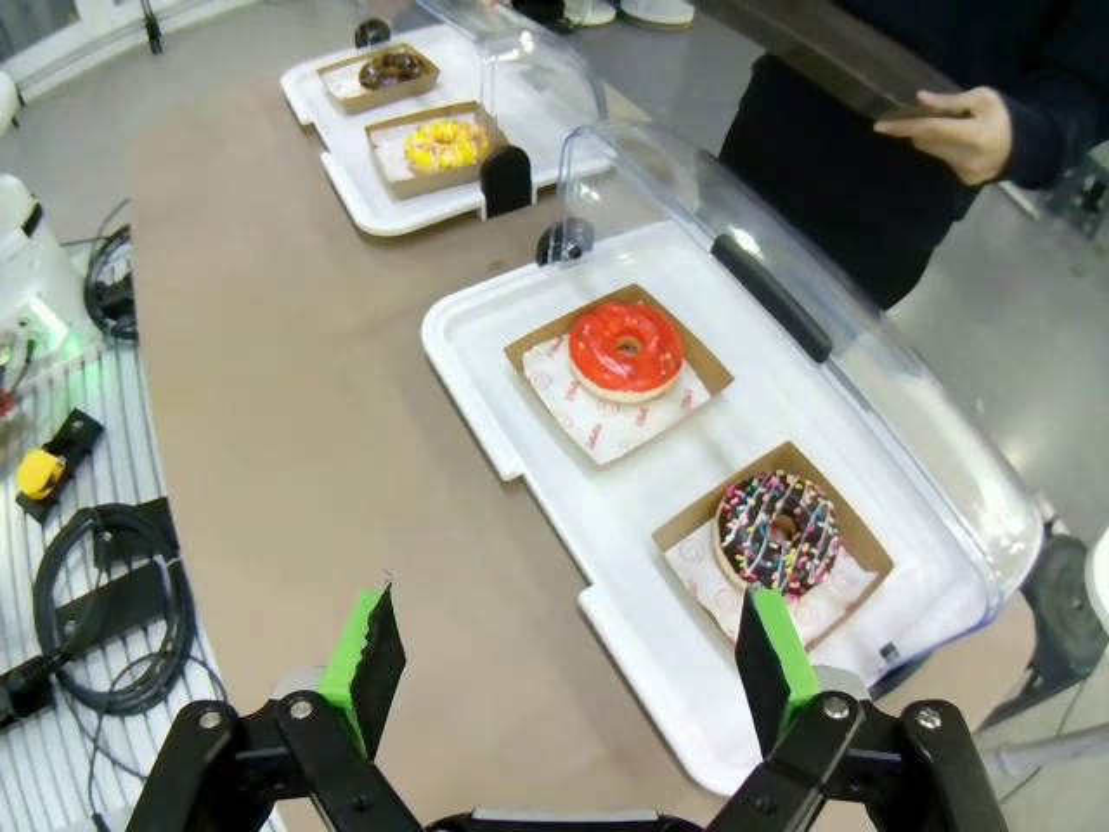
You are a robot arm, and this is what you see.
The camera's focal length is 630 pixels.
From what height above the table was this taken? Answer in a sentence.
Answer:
The camera is at 429 millimetres.
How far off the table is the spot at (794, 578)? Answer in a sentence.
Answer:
Its height is 38 millimetres.
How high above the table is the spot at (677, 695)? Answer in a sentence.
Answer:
Its height is 21 millimetres.
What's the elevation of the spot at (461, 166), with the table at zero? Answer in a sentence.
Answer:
Its height is 27 millimetres.
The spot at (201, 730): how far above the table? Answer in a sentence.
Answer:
Its height is 332 millimetres.
